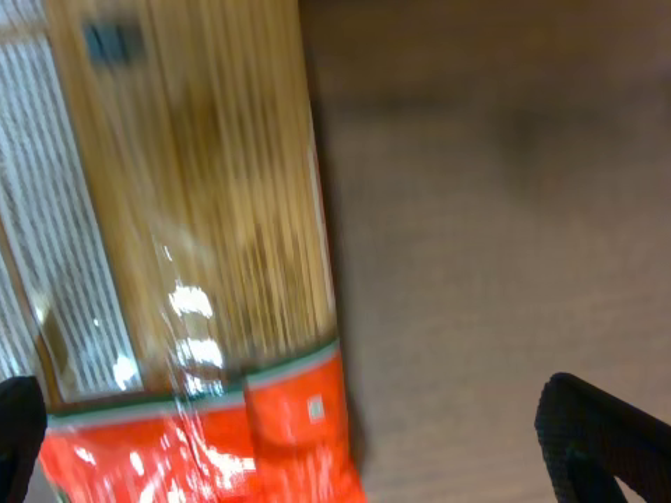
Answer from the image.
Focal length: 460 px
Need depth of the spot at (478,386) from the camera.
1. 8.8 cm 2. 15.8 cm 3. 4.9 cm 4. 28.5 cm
2
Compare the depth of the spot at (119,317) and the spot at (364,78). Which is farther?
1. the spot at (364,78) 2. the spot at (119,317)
1
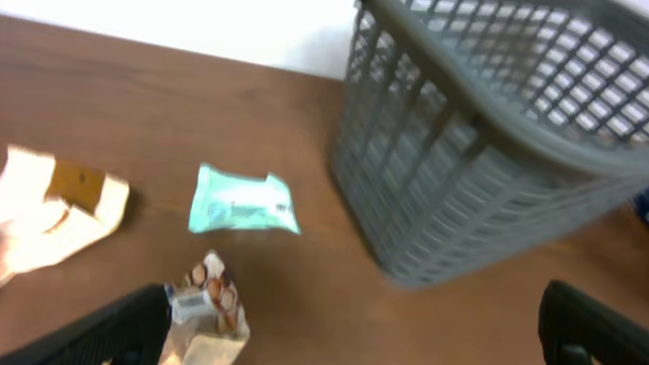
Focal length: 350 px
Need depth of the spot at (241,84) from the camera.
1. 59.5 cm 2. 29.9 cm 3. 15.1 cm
1
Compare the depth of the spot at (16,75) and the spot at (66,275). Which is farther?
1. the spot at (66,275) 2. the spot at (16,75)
2
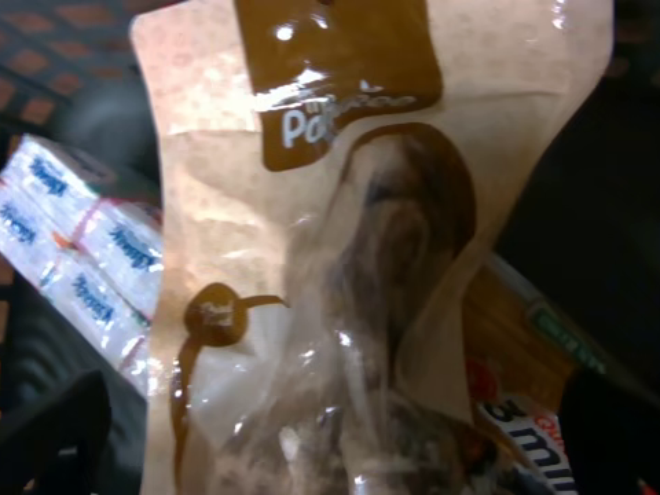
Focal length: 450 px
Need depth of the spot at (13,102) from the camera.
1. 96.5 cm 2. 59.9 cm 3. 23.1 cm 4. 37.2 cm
3
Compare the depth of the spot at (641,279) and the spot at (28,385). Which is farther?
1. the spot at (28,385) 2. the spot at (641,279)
1
